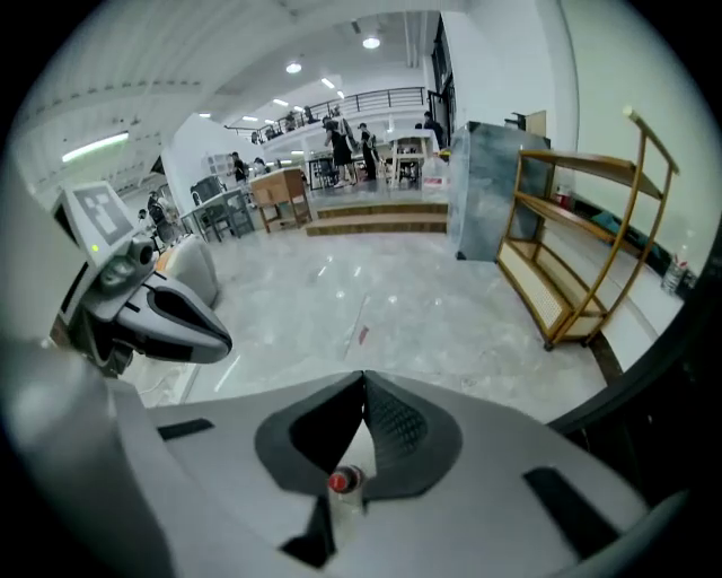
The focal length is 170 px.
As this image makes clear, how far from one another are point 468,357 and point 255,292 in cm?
121.8

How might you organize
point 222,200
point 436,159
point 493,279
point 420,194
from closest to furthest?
point 493,279 → point 436,159 → point 420,194 → point 222,200

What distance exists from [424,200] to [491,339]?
1.67 metres

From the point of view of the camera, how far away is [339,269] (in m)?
1.12

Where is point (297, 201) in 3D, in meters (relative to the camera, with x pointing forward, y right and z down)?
(2.220, -0.981, -1.266)

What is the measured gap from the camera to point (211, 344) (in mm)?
116

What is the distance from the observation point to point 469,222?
2.947 feet

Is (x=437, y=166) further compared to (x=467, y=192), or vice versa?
(x=437, y=166)

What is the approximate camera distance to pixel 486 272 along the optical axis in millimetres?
913

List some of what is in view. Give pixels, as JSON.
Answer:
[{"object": "red cap", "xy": [342, 482]}]

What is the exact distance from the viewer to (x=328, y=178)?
407.7 cm

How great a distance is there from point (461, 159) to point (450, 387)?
119.0 centimetres

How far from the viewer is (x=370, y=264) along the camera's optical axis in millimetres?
1120

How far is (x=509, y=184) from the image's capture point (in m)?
0.69

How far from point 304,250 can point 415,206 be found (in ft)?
4.10

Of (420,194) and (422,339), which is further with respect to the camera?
(420,194)

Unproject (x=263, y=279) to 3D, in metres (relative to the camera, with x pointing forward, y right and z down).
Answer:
(1.144, -0.746, -0.068)

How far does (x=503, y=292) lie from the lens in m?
0.75
